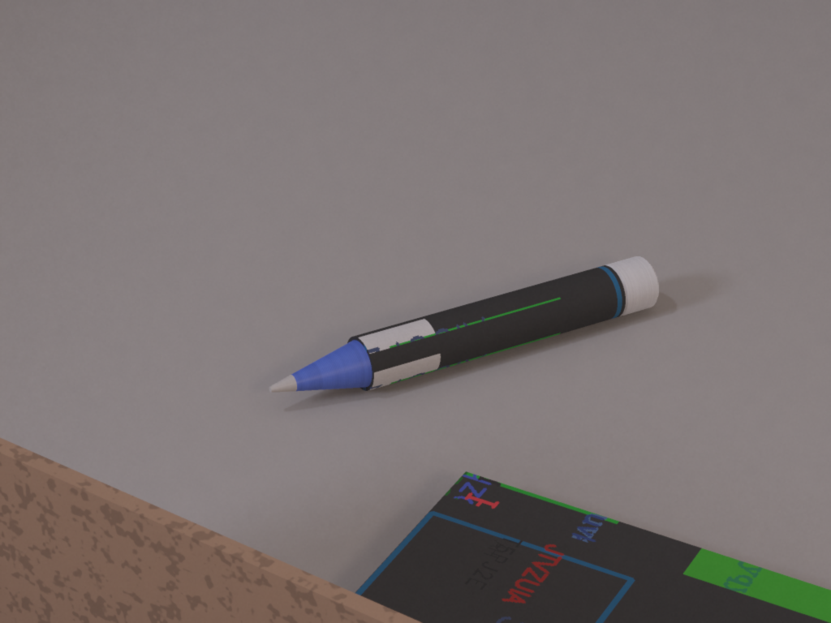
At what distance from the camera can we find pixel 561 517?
702 millimetres

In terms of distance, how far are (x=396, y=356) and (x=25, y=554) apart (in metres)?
0.247

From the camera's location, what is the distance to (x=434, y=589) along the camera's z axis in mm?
672

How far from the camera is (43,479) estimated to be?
20.77 inches

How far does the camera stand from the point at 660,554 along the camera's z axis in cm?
68.8

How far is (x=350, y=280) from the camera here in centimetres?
84.0

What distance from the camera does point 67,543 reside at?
1.747ft

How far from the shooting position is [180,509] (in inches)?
28.44

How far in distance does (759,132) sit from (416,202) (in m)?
0.148

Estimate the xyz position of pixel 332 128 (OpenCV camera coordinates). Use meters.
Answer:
(-0.032, -0.071, 0.938)

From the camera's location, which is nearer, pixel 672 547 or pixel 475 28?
pixel 672 547

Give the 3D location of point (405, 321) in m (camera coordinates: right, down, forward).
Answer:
(-0.003, 0.003, 0.785)

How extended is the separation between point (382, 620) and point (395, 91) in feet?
1.655

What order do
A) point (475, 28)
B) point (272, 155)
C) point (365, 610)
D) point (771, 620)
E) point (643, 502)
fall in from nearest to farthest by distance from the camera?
1. point (365, 610)
2. point (771, 620)
3. point (643, 502)
4. point (272, 155)
5. point (475, 28)

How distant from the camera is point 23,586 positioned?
54.8 centimetres

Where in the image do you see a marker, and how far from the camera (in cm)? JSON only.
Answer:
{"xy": [481, 328], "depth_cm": 78.7}

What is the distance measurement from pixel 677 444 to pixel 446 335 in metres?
0.083

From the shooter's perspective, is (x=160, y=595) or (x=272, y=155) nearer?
(x=160, y=595)
